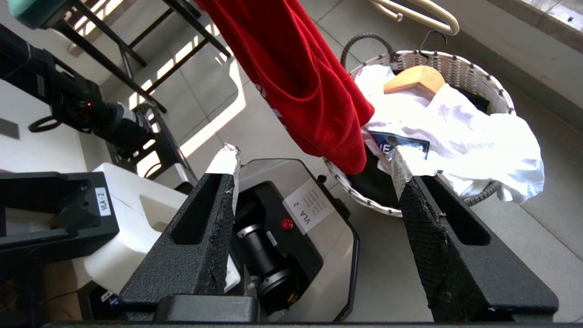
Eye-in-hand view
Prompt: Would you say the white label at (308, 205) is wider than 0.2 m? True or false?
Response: False

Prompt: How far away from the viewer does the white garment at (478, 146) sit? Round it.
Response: 0.52 m

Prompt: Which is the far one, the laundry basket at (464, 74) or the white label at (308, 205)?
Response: The white label

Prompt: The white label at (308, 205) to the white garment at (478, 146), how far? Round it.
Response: 0.38 m

